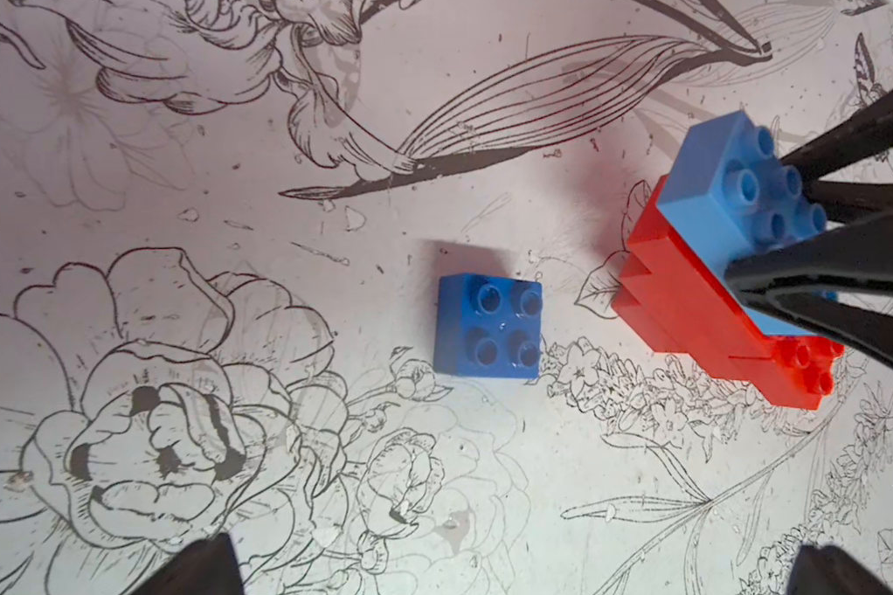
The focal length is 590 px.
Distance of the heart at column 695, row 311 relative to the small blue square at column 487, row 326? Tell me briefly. They're about 0.077 m apart.
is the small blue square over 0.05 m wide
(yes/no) no
